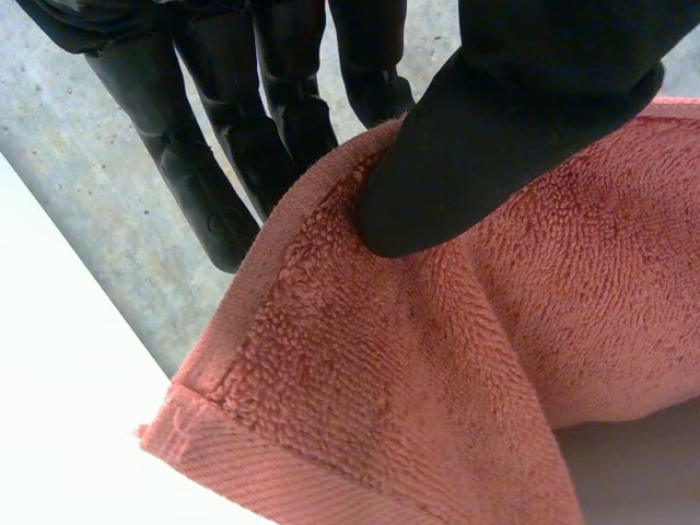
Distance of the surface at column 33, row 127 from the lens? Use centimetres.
Around 64.3 centimetres.
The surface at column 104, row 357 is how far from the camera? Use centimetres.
Around 56.0 centimetres.
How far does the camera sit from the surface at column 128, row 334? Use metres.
Around 0.639 metres.
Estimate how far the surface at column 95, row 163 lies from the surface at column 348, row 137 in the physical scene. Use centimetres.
Around 38.7 centimetres.
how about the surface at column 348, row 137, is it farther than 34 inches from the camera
No.
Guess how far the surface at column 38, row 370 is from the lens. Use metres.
Around 0.461 metres.
